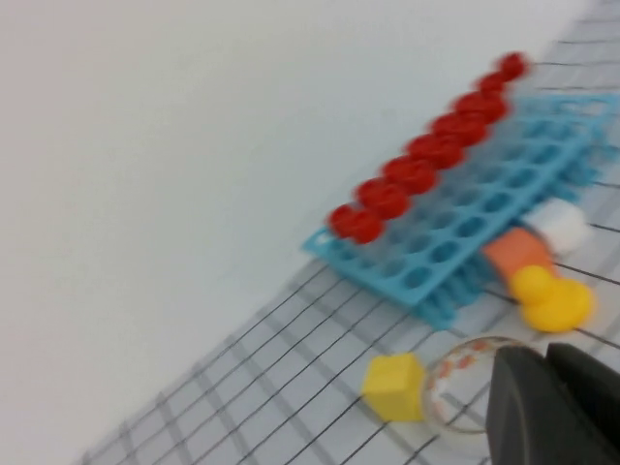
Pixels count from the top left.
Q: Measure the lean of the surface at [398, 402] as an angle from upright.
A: 1°
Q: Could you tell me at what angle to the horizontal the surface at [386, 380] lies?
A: 2°
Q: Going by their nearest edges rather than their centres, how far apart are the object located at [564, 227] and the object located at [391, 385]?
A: 14.2 centimetres
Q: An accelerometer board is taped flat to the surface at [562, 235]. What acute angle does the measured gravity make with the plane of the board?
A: 6°
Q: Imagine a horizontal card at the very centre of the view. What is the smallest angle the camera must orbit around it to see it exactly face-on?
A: 65°
